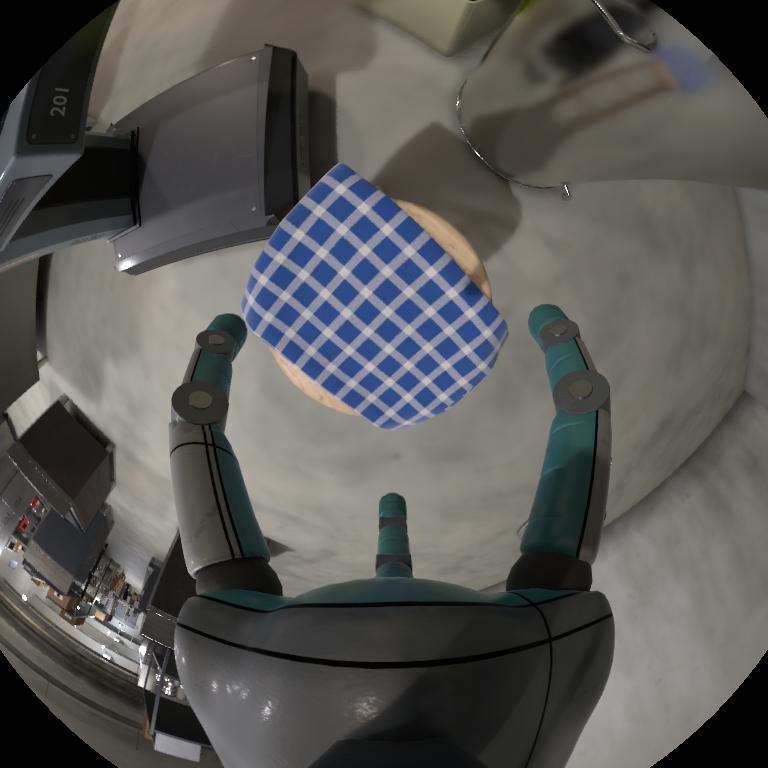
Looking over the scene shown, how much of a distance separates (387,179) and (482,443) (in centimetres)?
95.4

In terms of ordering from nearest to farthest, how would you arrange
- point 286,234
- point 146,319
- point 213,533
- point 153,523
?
point 213,533 → point 286,234 → point 146,319 → point 153,523

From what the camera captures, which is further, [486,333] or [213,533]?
[486,333]

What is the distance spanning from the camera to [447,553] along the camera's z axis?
1.55 m

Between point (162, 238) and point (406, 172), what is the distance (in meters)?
0.60

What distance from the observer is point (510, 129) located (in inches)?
13.30

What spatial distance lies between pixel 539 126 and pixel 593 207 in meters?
0.50

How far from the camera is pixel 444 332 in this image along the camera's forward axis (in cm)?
33.1

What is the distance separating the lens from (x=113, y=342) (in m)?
0.80

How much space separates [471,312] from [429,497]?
1088 millimetres

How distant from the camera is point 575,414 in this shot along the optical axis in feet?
0.20

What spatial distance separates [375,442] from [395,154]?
0.93m

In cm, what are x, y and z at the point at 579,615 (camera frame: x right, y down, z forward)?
(3.1, 3.6, 2.6)

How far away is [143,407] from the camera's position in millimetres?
967

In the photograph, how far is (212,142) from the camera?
0.32 meters

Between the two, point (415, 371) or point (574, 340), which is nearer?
point (574, 340)

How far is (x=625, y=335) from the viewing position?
2.568 feet

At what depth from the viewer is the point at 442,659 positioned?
1.7 centimetres

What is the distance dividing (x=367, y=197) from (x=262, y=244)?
559 millimetres

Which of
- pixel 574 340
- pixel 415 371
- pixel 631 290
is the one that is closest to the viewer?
pixel 574 340

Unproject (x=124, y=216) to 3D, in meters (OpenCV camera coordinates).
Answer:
(-0.553, -0.357, 0.337)

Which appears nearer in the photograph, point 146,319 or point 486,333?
point 486,333

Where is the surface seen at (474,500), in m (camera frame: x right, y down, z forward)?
(0.439, 0.564, 1.237)
